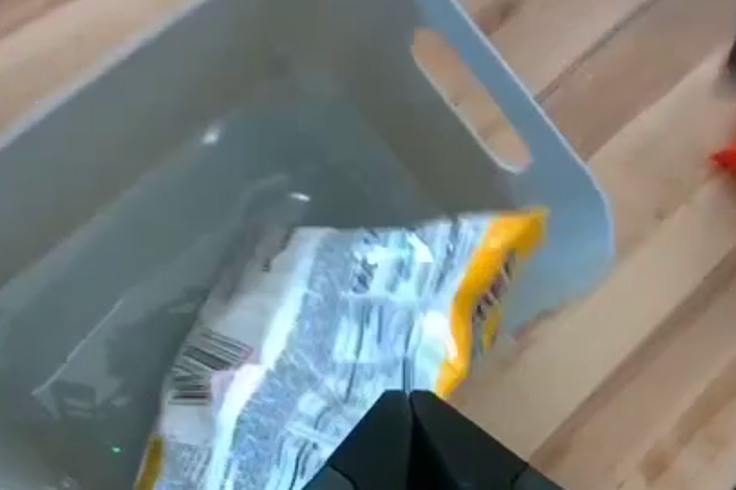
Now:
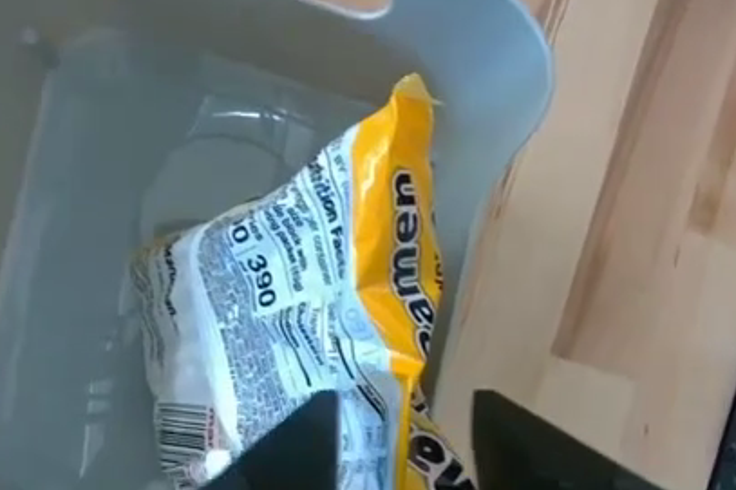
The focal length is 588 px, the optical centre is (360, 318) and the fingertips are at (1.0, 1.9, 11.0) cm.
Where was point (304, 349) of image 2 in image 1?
[371, 330]
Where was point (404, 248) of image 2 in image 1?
[488, 298]
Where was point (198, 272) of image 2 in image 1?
[313, 250]
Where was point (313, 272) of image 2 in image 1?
[411, 285]
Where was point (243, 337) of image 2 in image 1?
[320, 305]
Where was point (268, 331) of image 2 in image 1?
[347, 308]
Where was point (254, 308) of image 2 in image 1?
[345, 290]
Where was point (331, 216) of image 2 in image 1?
[449, 256]
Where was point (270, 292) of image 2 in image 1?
[365, 285]
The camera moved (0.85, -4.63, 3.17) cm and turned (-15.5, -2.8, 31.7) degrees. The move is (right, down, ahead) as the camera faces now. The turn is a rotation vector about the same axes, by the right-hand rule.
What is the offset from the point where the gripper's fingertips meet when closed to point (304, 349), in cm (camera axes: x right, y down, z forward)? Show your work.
In image 1: (371, 330)
Lens distortion: small
Corrected for the turn = (371, 330) rotated by (15.5, 2.8, -31.7) degrees = (360, 160)
Disparity in y = 160 - 349 = -189 px
Pixels from centre = 160 - 318 = -158 px
Depth = (focal length * move down - pixels from centre * move ahead) / disparity = (588 * (-4.63) - (-158) * 3.17) / (-189) = (-2722.44 - (-500.86)) / (-189) = -2221.58 / (-189) = 11.8 cm
Right of the camera = (x - centre x) * depth / focal length = (304 - 360) * 11.8 / 588 = -1.1 cm
Down from the camera = (y - centre y) * depth / focal length = (349 - 318) * 11.8 / 588 = 0.6 cm
From the fingertips = (right, down, depth) - fingertips = (-1.1, 0.6, 11.8) - (1.0, 1.9, 11.0) = (-2.1, -1.3, 0.8) cm
If I closed now, would that point be between the fingertips? maybe
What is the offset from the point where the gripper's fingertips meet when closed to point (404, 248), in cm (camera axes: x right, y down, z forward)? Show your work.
In image 1: (488, 298)
Lens distortion: small
Corrected for the turn = (488, 298) rotated by (15.5, 2.8, -31.7) degrees = (449, 61)
Disparity in y = 61 - 248 = -187 px
Pixels from centre = 61 - 318 = -257 px
Depth = (focal length * move down - pixels from centre * move ahead) / disparity = (588 * (-4.63) - (-257) * 3.17) / (-187) = (-2722.44 - (-814.69)) / (-187) = -1907.75 / (-187) = 10.2 cm
Right of the camera = (x - centre x) * depth / focal length = (404 - 360) * 10.2 / 588 = 0.8 cm
Down from the camera = (y - centre y) * depth / focal length = (248 - 318) * 10.2 / 588 = -1.2 cm
From the fingertips = (right, down, depth) - fingertips = (0.8, -1.2, 10.2) - (1.0, 1.9, 11.0) = (-0.2, -3.1, -0.8) cm
If I closed now, would that point be between the fingertips? no
